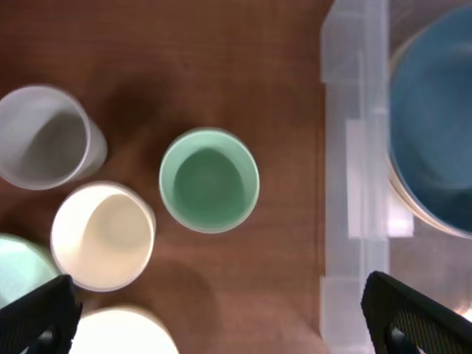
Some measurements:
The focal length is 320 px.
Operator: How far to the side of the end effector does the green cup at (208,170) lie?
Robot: left: 1.5 cm
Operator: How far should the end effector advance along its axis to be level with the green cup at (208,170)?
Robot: about 22.5 cm
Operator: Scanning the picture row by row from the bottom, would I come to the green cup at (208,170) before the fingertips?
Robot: no
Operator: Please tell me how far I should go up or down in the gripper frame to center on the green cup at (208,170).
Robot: down: 6.5 cm
